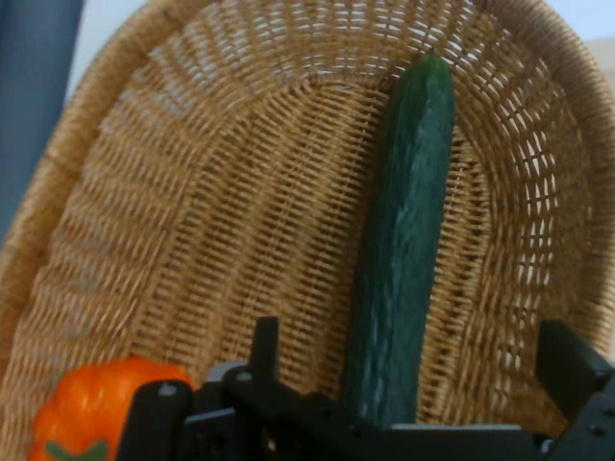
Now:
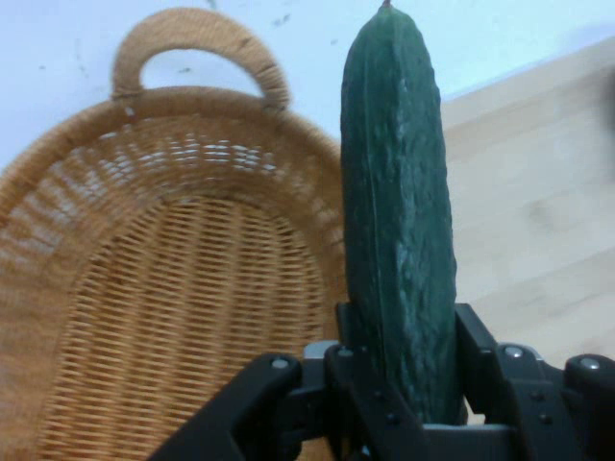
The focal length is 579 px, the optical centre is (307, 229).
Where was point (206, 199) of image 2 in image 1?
[362, 88]
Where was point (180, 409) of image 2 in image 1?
[297, 319]
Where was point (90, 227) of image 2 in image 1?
[227, 96]
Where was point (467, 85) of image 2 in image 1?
out of view
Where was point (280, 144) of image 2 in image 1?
[479, 22]
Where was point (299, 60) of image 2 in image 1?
out of view
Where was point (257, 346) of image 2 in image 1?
hidden
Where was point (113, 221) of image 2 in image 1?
[253, 95]
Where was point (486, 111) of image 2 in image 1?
out of view
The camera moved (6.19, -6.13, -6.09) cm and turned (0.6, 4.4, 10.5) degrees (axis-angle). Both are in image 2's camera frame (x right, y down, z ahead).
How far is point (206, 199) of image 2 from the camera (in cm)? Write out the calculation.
In image 1: (362, 88)
Lens distortion: small
With the camera's turn undone = (362, 88) rotated by (-0.6, -4.4, -10.5) degrees = (292, 91)
Disparity in y = 91 - 199 = -108 px
Pixels from centre = 91 - 229 = -138 px
Depth = (focal length · move down - pixels from centre · move ahead) / disparity = (579 · (-6.13) - (-138) · (-6.09)) / (-108) = (-3549.27 - 840.42) / (-108) = -4389.69 / (-108) = 40.6 cm
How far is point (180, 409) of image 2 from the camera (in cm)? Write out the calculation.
In image 1: (297, 319)
Lens distortion: small
With the camera's turn undone = (297, 319) rotated by (-0.6, -4.4, -10.5) degrees = (270, 330)
Disparity in x = 270 - 180 = 90 px
Pixels from centre = 270 - 307 = -37 px
Depth = (focal length · move right - pixels from centre · move ahead) / disparity = (579 · 6.19 - (-37) · (-6.09)) / 90 = (3584.01 - 225.33) / 90 = 3358.68 / 90 = 37.3 cm
